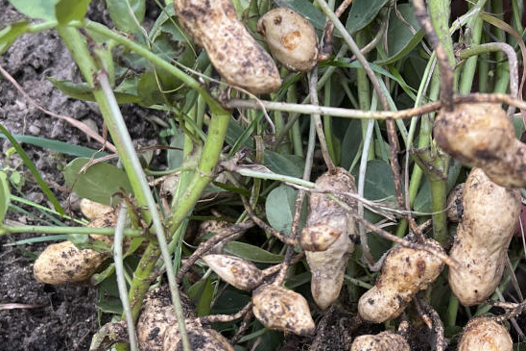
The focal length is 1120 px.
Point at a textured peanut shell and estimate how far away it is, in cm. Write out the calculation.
Position in the image: (322, 239)
Edges: (322, 310), (336, 169)
Span in pixels = √((336 − 322)² + (310 − 169)²) = 142 px
Actual span ≈ 4.2 cm
Depth = focal length × actual span / span in pixels = 1120 × 4.2 / 142 = 33.1 cm
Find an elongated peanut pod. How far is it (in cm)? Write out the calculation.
Position in the image: (483, 238)
Edges: (467, 306), (493, 183)
Span in pixels = √((493 − 467)² + (306 − 183)²) = 126 px
Actual span ≈ 3.8 cm
Depth = focal length × actual span / span in pixels = 1120 × 3.8 / 126 = 33.8 cm
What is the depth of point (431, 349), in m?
0.367
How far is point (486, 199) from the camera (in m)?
0.331
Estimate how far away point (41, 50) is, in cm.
45.3
